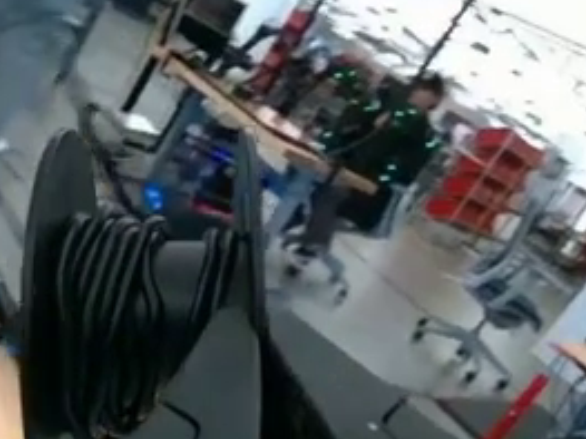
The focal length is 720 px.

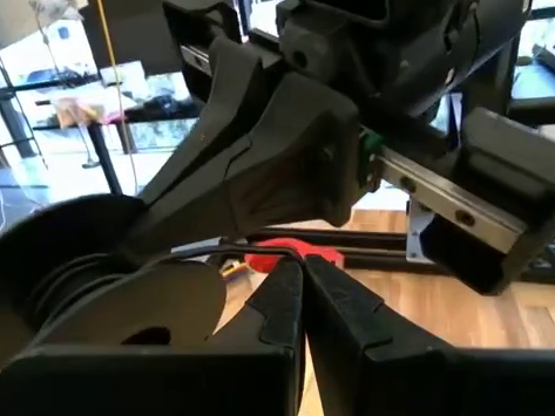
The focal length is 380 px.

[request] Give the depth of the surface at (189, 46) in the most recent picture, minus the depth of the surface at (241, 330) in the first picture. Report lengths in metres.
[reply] 0.10 m.
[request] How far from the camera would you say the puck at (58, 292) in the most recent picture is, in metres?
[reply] 0.10 m.
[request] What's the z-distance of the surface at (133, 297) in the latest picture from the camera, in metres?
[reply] 0.10 m.
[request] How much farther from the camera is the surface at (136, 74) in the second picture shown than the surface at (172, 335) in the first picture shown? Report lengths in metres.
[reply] 2.38 m.
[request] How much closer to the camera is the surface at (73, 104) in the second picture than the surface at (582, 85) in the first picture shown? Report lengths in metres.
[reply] 2.97 m.
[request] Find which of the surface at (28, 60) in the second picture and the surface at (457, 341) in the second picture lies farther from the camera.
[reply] The surface at (28, 60) in the second picture.
